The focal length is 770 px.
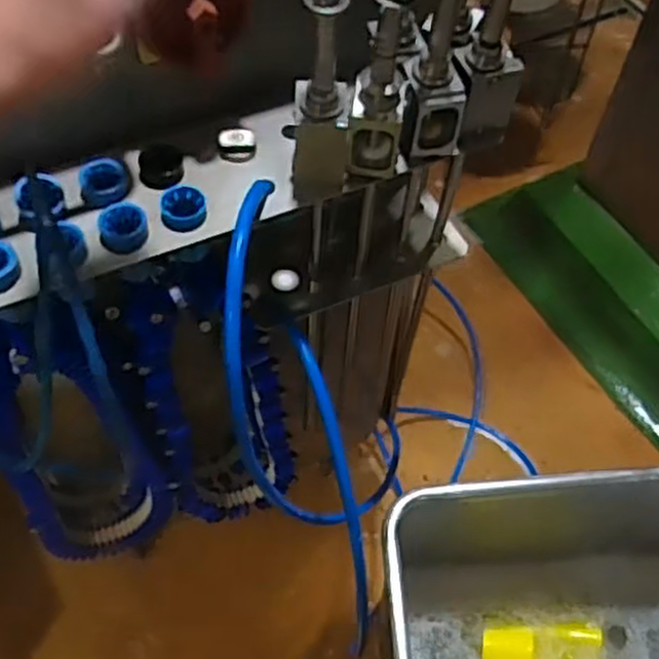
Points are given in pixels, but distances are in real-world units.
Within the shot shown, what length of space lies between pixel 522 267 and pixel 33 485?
4.876 feet

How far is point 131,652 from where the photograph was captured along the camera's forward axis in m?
1.387

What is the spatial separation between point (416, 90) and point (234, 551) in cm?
106.8

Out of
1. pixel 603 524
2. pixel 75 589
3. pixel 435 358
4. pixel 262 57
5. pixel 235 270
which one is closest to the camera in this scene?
pixel 235 270

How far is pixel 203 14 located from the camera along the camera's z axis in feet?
1.969

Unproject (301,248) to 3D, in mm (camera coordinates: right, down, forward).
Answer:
(-29, -82, 815)

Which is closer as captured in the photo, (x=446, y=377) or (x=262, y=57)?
(x=262, y=57)

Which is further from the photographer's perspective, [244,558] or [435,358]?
[435,358]

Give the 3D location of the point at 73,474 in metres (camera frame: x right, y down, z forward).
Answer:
(-0.353, 0.201, 1.045)

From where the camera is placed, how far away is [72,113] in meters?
0.612

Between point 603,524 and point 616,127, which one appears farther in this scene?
point 616,127

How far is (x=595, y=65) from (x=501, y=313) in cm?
115.2

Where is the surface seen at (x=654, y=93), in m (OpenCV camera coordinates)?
(0.748, -0.535, 1.826)

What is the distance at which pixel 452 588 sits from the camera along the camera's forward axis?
46.97 inches

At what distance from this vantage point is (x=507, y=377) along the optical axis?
75.26 inches

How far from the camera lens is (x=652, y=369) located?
5.837 ft

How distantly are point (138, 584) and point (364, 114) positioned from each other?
1131 mm

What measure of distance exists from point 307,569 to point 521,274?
101.6cm

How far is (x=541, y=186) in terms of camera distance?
77.84 inches

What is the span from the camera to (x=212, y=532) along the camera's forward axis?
1489mm

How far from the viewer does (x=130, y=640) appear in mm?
1399

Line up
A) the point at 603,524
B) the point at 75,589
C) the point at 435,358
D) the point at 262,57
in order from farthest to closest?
the point at 435,358 > the point at 75,589 > the point at 603,524 > the point at 262,57

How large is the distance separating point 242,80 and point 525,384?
4.445 feet
